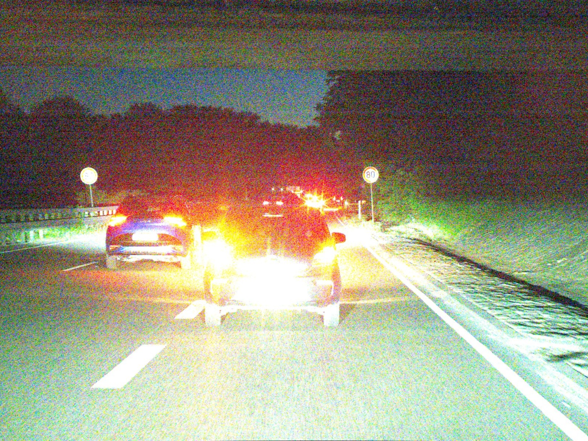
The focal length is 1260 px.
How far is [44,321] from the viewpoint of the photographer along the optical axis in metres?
16.0

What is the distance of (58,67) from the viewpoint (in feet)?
143

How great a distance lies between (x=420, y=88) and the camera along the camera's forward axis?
77.2 metres

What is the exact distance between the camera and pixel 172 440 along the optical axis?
8146 millimetres

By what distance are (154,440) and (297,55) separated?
99.8 feet

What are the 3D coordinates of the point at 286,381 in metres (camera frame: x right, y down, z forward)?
(-0.06, 1.37, 10.79)

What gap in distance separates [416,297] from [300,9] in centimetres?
1047

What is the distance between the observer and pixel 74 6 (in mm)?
26576

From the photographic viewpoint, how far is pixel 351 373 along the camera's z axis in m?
11.2

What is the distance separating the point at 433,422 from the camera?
8873mm

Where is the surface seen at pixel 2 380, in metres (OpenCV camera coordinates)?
(-2.47, 1.35, 10.69)

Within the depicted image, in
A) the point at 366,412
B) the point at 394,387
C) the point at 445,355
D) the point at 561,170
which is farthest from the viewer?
the point at 561,170

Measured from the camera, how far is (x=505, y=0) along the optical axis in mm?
29477

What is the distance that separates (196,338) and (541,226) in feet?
89.0

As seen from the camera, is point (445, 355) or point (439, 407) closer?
point (439, 407)

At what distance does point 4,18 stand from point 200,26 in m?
4.23

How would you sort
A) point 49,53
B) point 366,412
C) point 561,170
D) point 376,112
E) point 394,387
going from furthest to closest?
point 376,112 → point 561,170 → point 49,53 → point 394,387 → point 366,412

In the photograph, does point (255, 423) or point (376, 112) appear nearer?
point (255, 423)

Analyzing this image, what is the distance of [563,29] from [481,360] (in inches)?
774

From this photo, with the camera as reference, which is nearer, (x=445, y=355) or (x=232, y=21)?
(x=445, y=355)

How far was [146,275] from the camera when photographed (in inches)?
1022

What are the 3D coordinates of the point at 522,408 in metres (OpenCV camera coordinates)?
(1.72, 1.41, 9.47)

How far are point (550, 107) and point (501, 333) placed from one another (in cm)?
5590
